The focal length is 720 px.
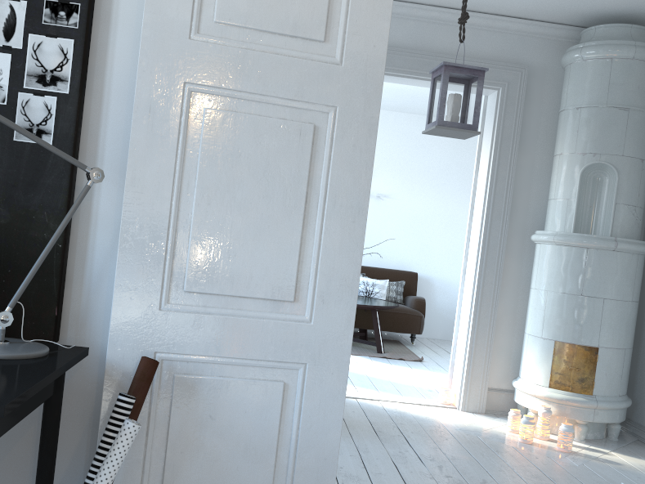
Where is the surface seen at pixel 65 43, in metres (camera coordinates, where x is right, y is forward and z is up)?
(-0.70, 1.98, 0.54)

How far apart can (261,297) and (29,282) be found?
2.10 ft

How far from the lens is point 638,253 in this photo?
473 cm

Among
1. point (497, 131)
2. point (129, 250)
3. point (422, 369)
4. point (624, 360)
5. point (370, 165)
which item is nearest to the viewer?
point (129, 250)

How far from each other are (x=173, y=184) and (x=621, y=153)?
12.1ft

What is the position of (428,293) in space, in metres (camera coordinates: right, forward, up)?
(1.36, 9.28, -0.67)

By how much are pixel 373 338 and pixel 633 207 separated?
168 inches

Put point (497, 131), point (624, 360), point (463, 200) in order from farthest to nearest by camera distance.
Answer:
1. point (463, 200)
2. point (497, 131)
3. point (624, 360)

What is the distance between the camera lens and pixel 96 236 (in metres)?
2.05

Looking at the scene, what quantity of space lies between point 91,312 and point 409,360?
553 centimetres

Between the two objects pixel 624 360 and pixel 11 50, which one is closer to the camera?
pixel 11 50

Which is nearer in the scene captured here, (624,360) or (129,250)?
(129,250)

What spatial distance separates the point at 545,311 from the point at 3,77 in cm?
383

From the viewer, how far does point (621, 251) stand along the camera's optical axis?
4682 mm

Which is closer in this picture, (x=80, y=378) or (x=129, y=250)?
(x=129, y=250)

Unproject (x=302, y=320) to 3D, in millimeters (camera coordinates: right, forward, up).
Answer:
(-57, 2012, -220)

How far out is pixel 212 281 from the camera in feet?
6.39

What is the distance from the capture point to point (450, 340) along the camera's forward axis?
932 centimetres

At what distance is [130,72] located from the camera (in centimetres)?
205

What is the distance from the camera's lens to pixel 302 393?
2.02 m

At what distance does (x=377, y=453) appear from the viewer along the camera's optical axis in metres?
3.89

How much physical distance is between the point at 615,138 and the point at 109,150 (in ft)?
12.1

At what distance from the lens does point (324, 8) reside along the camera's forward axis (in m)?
2.00
